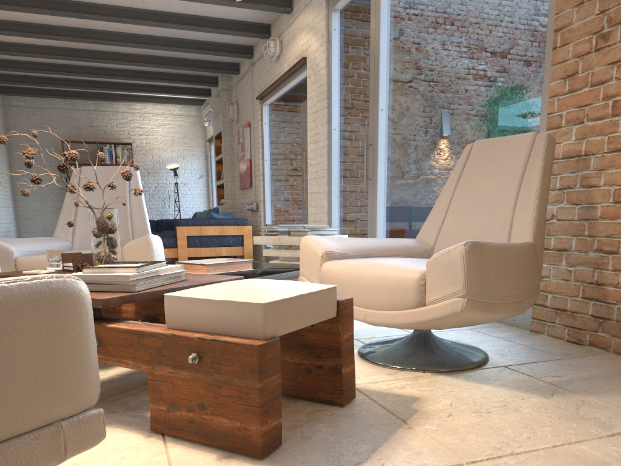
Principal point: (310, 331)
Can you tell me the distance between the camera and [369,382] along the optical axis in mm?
2015

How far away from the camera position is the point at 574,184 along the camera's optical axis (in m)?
2.52

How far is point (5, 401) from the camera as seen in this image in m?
0.82

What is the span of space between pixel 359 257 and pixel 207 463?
144 centimetres

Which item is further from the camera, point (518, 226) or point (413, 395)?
point (518, 226)

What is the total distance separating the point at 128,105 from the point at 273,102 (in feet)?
17.3

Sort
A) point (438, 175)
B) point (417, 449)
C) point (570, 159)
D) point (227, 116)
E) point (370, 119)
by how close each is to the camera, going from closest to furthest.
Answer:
point (417, 449) → point (570, 159) → point (438, 175) → point (370, 119) → point (227, 116)

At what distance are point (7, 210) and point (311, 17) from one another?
7262 mm

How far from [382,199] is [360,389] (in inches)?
115

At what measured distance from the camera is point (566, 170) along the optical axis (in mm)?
2554

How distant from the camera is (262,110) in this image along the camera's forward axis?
750cm

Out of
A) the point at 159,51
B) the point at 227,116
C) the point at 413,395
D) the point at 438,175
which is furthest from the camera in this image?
the point at 227,116

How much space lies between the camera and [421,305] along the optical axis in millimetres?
1928

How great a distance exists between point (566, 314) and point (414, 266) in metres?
1.09

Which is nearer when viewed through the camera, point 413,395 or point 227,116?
point 413,395

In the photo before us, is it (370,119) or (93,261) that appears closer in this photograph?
(93,261)

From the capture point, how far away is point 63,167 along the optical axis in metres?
2.09

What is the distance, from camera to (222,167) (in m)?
9.99

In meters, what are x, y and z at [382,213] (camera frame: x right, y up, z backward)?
(0.62, 1.01, -4.52)

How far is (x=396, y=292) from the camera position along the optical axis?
1.99m

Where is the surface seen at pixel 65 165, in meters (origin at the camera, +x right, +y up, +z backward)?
(-0.97, 0.66, -2.08)

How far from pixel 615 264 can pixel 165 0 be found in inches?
228

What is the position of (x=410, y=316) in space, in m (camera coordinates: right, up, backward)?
(0.37, 0.06, -1.96)
